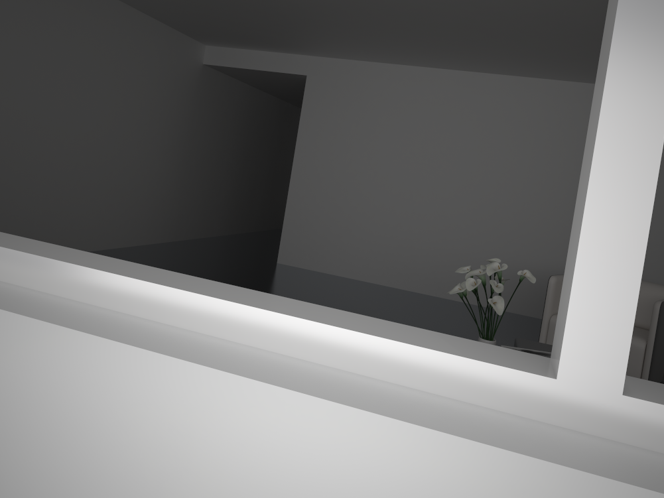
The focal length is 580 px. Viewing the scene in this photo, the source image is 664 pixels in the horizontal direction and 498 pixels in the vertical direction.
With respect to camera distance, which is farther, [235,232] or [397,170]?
[235,232]

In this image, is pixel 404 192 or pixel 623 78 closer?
pixel 623 78

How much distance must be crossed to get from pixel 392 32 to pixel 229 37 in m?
2.21

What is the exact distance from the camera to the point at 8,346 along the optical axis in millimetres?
1460

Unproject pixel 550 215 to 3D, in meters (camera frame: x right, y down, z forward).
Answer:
(2.28, -0.35, 6.11)

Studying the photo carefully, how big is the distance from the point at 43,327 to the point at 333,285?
15.9ft

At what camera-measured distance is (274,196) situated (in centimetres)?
1028

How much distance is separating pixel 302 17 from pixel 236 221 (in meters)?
4.45

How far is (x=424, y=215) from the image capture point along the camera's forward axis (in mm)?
6486

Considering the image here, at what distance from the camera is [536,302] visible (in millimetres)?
6227

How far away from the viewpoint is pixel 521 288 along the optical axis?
626 cm

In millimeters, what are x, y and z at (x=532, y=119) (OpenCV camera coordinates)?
(2131, -1366, 6076)

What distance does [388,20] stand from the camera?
470 centimetres

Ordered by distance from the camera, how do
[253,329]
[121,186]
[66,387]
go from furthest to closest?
[121,186] > [66,387] > [253,329]

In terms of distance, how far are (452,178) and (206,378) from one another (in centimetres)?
540

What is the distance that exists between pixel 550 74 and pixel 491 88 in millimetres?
634

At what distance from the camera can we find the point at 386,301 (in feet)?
19.2

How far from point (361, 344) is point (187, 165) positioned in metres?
6.79

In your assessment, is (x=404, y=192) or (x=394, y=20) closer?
(x=394, y=20)

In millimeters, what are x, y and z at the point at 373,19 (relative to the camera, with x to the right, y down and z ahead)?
(349, -1936, 4754)

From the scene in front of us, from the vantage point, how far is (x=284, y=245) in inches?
275

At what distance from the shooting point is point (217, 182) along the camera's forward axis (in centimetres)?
814

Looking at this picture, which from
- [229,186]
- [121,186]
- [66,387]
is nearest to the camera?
[66,387]
